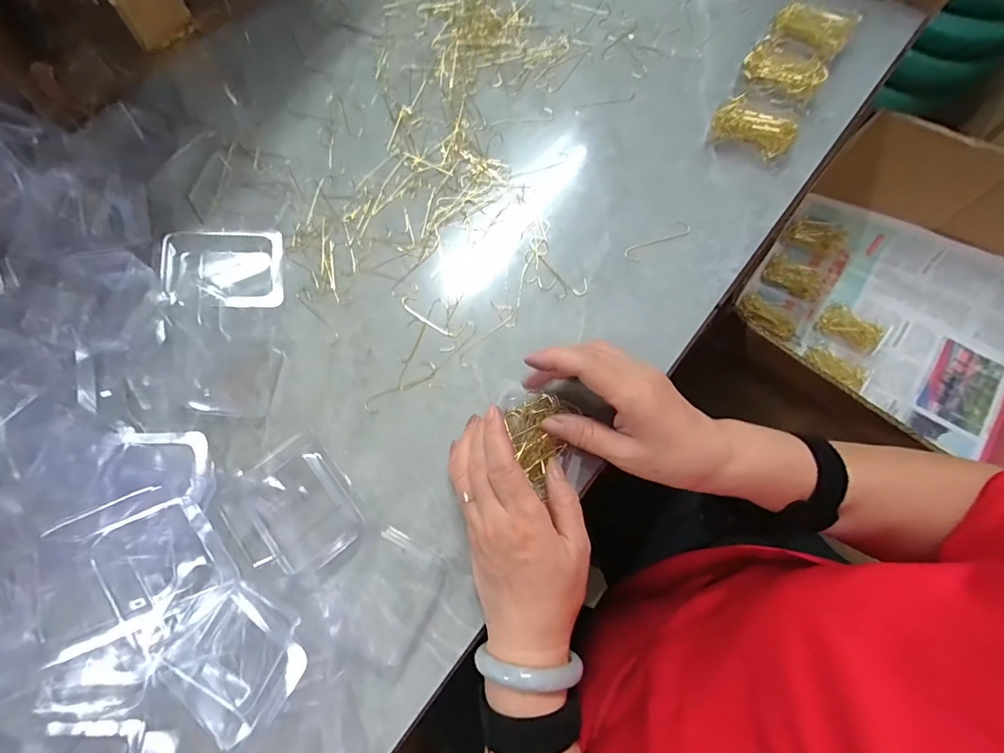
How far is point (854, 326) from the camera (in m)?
0.582
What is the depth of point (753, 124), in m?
0.393
